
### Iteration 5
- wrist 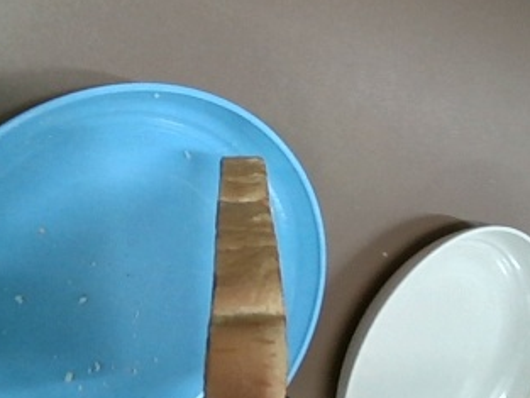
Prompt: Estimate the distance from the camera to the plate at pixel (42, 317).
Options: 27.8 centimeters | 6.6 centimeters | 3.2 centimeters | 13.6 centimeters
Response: 27.8 centimeters

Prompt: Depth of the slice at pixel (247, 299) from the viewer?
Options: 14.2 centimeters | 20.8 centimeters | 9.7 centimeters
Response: 14.2 centimeters

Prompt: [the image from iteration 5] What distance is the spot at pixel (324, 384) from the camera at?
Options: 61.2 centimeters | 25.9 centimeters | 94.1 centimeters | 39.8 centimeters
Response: 39.8 centimeters

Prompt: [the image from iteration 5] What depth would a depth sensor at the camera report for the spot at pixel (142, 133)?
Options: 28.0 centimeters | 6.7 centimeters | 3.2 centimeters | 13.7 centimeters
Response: 28.0 centimeters


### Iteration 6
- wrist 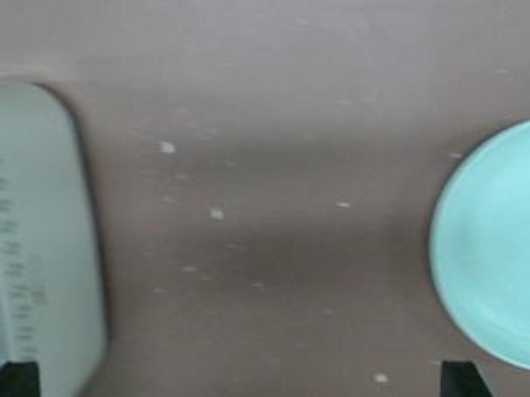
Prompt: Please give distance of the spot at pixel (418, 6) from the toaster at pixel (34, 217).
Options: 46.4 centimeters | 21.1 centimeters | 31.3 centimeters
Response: 31.3 centimeters

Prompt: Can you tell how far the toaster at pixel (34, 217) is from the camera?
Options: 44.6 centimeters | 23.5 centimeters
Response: 44.6 centimeters

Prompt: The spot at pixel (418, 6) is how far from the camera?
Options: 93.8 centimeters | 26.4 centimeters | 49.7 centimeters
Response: 49.7 centimeters

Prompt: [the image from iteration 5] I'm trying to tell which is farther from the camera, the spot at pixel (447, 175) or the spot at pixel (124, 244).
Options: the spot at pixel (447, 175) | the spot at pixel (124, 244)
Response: the spot at pixel (447, 175)


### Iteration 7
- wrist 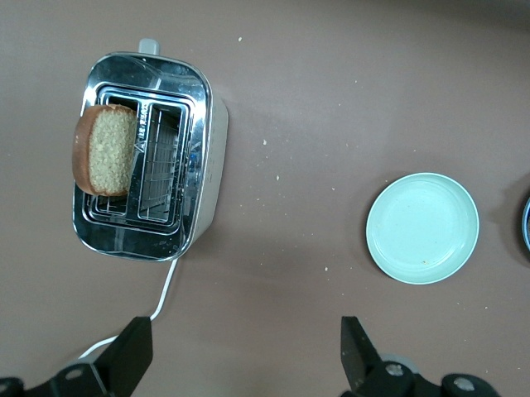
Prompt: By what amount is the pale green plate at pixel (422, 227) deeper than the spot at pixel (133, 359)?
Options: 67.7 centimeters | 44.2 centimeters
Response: 44.2 centimeters

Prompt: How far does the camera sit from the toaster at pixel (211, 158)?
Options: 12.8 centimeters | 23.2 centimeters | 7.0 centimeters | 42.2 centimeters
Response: 42.2 centimeters


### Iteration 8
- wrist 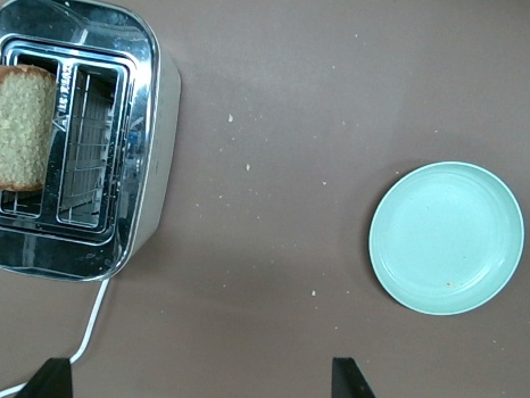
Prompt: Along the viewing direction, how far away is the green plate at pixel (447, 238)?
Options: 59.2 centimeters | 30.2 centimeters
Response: 59.2 centimeters

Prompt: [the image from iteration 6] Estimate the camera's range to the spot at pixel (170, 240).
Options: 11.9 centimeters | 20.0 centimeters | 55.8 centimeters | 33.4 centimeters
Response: 55.8 centimeters


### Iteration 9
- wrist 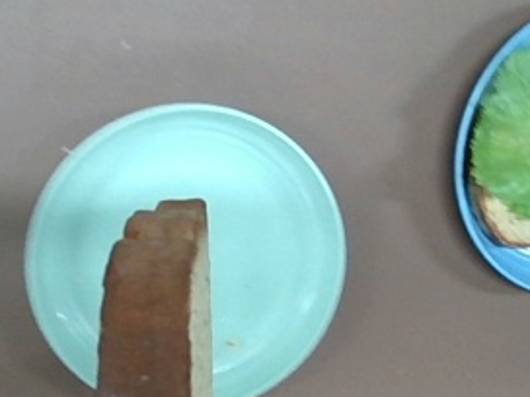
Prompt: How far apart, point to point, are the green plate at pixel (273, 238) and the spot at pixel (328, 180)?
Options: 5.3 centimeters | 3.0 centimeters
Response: 5.3 centimeters

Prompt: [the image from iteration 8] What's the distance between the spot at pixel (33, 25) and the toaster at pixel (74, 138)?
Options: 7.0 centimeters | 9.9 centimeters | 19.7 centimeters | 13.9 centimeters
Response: 9.9 centimeters

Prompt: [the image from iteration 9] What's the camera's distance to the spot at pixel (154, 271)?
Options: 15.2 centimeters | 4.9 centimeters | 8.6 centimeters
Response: 15.2 centimeters


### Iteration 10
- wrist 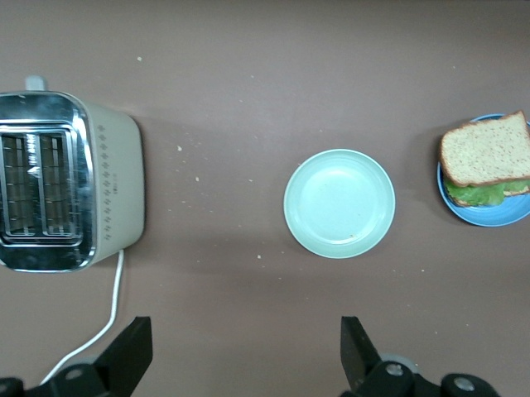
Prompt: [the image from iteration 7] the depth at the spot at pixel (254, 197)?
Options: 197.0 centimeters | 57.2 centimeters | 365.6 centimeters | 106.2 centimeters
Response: 57.2 centimeters

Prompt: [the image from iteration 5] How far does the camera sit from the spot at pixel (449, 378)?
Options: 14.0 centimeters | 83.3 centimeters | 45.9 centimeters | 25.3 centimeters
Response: 45.9 centimeters

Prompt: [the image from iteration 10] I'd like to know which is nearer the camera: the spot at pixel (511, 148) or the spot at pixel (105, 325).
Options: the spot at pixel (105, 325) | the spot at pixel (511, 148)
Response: the spot at pixel (511, 148)

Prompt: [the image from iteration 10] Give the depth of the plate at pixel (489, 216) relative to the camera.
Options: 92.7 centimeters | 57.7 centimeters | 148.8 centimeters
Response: 57.7 centimeters

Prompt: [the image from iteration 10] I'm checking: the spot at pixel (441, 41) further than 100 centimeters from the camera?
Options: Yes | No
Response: No

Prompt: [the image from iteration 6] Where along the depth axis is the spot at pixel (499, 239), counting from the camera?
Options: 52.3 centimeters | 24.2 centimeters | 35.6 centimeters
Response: 52.3 centimeters

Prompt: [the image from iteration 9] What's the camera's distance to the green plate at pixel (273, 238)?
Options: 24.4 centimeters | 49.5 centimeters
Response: 49.5 centimeters

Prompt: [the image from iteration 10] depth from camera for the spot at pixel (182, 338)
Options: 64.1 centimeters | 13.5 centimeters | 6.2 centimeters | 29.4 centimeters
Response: 64.1 centimeters

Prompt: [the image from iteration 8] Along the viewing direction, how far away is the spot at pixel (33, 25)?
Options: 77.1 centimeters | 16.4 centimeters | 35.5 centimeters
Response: 35.5 centimeters

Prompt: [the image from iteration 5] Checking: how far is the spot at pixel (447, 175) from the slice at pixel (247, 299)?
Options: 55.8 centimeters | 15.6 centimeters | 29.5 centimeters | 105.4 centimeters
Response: 29.5 centimeters

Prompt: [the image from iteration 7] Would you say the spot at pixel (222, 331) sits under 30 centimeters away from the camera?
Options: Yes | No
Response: No

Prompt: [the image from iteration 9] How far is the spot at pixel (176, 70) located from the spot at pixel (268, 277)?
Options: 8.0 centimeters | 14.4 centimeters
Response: 14.4 centimeters

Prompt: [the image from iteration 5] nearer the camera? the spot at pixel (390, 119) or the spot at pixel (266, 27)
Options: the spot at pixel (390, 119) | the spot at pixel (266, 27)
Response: the spot at pixel (266, 27)

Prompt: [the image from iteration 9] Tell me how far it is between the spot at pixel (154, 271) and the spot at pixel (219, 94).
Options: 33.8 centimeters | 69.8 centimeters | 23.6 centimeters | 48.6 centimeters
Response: 33.8 centimeters

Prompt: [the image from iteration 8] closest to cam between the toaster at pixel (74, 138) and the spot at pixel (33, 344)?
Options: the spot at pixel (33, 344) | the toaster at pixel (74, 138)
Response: the toaster at pixel (74, 138)

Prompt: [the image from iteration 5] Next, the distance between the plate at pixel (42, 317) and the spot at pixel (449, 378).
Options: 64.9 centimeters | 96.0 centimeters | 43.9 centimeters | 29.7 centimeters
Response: 29.7 centimeters

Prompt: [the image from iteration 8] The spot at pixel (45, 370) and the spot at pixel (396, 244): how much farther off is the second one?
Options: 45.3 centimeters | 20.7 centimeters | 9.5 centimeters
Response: 45.3 centimeters

